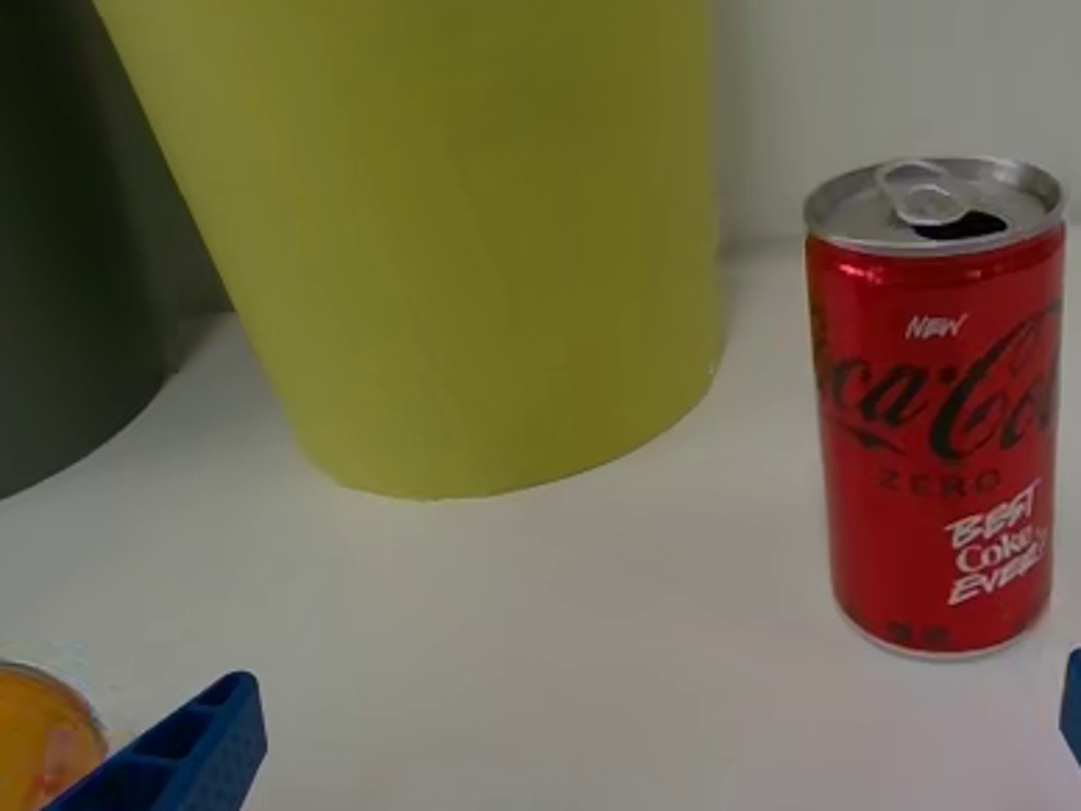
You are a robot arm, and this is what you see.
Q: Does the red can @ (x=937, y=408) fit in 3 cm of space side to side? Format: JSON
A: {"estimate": false}
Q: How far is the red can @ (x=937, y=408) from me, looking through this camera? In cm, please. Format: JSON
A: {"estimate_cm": 21.7}
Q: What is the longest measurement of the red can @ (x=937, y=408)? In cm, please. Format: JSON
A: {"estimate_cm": 11.1}
